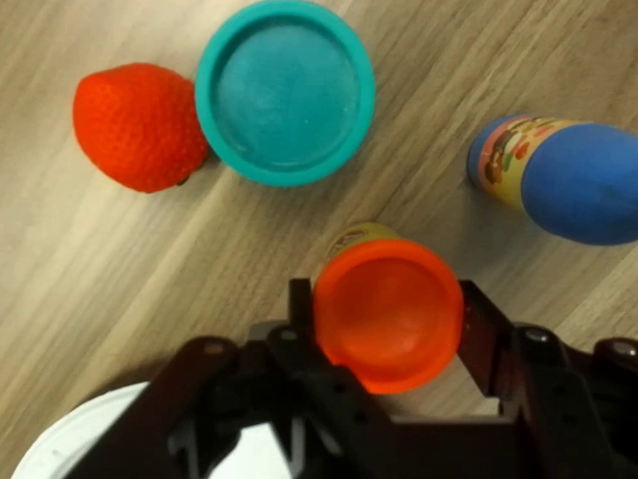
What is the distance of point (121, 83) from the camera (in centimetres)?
14.7

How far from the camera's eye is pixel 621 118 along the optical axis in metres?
0.19

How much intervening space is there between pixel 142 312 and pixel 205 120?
0.11 meters

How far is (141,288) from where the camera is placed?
0.21 metres

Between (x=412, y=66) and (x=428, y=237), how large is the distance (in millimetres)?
68

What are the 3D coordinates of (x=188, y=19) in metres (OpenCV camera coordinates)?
(-0.049, -0.082, 0.179)

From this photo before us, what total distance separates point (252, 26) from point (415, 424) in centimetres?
10.7

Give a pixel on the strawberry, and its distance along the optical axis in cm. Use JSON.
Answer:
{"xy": [139, 126], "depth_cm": 14.9}

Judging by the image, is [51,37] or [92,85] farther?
[51,37]

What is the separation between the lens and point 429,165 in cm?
19.8

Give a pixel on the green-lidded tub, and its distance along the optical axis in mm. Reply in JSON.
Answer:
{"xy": [285, 94], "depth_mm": 139}

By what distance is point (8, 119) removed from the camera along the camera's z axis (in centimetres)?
18.8

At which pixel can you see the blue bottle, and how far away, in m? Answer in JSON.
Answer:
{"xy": [591, 183], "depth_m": 0.123}

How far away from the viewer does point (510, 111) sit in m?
0.19

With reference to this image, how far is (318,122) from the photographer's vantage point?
5.56 inches

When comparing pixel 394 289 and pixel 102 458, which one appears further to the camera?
pixel 394 289

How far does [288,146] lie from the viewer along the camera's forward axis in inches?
5.63

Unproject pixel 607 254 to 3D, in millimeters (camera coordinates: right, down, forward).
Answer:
(120, 6, 211)

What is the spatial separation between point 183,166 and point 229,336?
8.8 cm

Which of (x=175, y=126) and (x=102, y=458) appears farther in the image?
(x=175, y=126)
